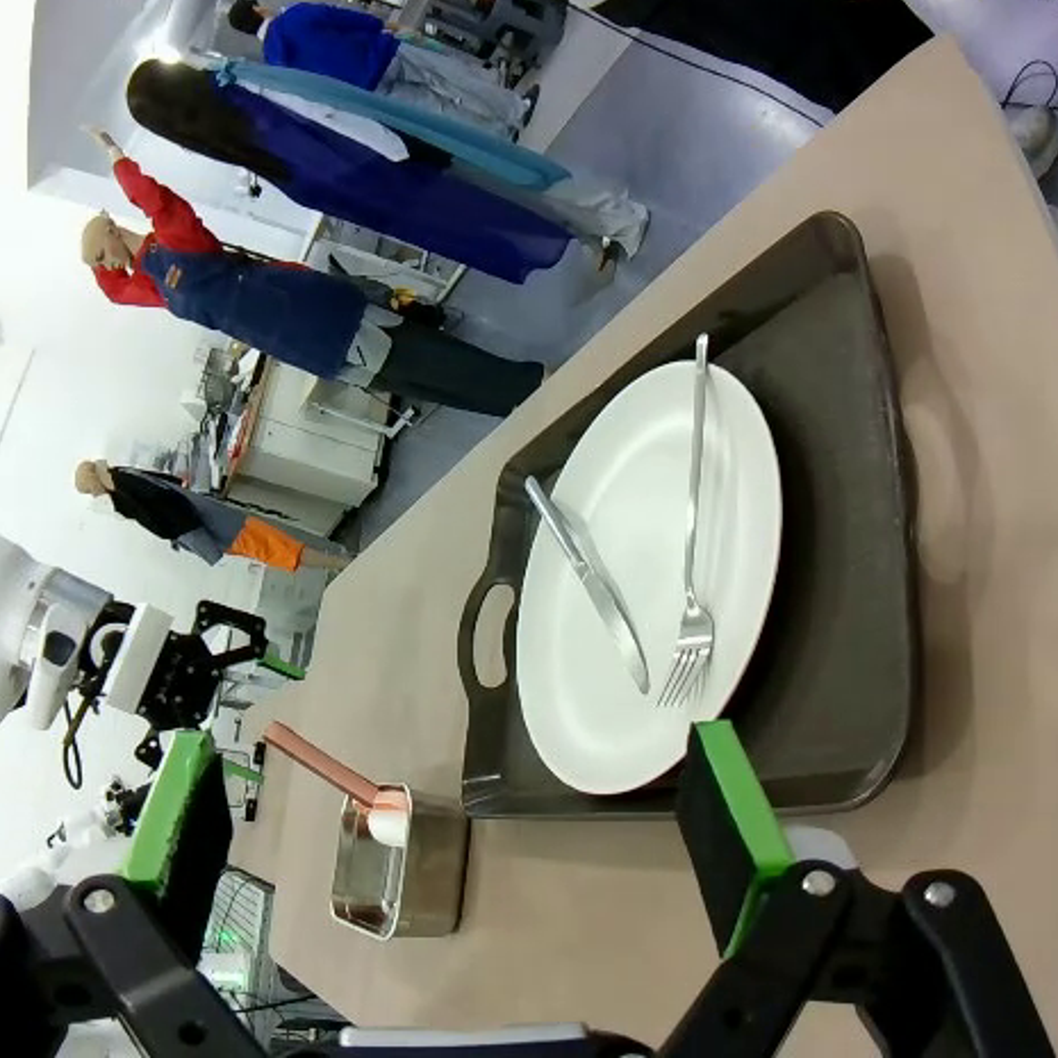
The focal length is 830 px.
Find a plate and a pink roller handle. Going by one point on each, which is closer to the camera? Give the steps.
Plate: at (601, 733), depth ≈ 46.8 cm
Pink roller handle: at (303, 751), depth ≈ 64.1 cm
Compare the depths: 46.8 < 64.1
Answer: plate
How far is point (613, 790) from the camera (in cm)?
42.2
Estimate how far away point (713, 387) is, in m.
0.446
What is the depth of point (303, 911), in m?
0.982
